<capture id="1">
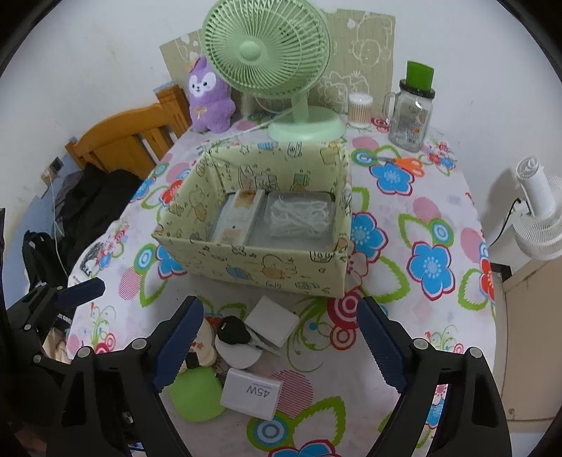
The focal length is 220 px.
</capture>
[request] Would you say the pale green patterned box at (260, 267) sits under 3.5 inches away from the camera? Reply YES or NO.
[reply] NO
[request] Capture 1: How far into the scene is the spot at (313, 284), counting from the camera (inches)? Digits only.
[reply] 7.9
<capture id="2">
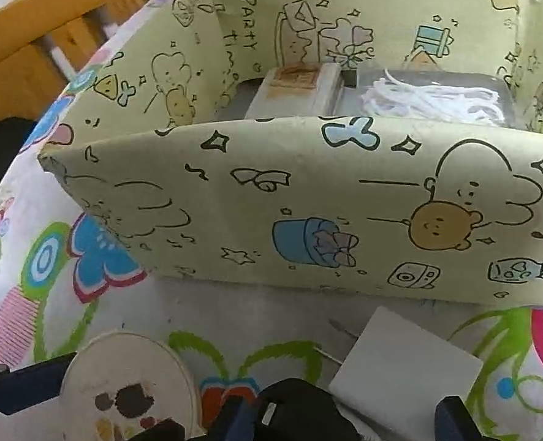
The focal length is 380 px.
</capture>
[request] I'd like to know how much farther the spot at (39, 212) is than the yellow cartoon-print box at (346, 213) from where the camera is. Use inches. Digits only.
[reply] 6.4
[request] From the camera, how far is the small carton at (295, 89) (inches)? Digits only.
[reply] 8.1
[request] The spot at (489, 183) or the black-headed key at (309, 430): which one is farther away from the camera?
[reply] black-headed key at (309, 430)
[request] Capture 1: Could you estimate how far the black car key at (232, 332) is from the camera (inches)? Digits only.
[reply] 8.3
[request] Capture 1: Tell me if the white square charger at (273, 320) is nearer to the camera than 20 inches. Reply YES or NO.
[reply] YES
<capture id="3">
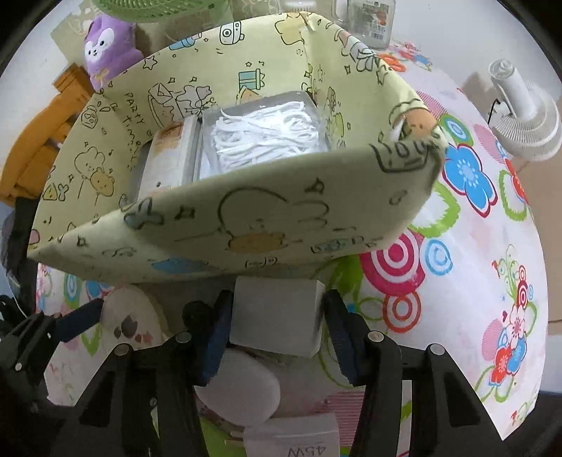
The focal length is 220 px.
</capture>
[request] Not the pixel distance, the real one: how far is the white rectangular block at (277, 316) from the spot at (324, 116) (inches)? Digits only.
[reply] 5.3
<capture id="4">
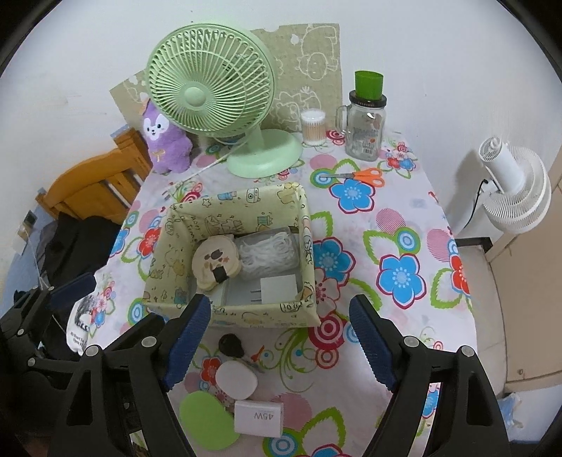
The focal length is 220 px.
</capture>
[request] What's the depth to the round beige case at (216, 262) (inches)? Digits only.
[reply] 11.3
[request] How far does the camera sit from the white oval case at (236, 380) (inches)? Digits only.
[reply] 8.9
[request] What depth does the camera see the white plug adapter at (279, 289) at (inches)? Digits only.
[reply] 10.4
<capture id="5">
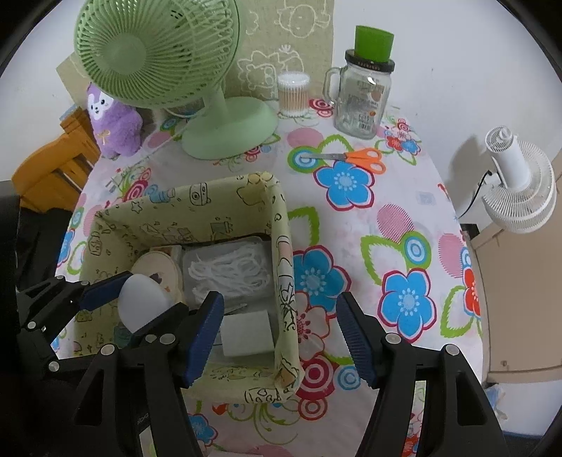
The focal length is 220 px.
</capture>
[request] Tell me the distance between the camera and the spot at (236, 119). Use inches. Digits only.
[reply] 12.4
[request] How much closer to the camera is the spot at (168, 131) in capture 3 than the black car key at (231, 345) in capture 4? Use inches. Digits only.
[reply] 4.3
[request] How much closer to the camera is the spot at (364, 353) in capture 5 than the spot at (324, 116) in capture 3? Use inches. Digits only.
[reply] 2.3
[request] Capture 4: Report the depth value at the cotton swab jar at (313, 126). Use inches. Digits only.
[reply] 16.5
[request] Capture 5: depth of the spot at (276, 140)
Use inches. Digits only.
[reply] 12.5
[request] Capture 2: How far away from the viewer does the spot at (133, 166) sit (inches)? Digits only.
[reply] 4.2
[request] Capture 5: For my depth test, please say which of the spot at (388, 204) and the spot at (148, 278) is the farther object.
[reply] spot at (388, 204)
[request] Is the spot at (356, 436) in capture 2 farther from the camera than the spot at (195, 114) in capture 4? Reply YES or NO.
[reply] NO
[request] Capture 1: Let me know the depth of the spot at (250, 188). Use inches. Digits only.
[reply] 12.3
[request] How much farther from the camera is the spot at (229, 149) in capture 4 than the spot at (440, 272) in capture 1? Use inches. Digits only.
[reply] 11.2
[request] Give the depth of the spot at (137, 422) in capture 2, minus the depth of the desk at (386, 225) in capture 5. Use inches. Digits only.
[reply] -4.0
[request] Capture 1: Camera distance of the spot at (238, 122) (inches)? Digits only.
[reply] 19.9
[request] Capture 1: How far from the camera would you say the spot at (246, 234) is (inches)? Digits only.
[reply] 10.6
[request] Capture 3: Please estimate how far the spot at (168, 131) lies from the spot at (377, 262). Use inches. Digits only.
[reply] 7.7
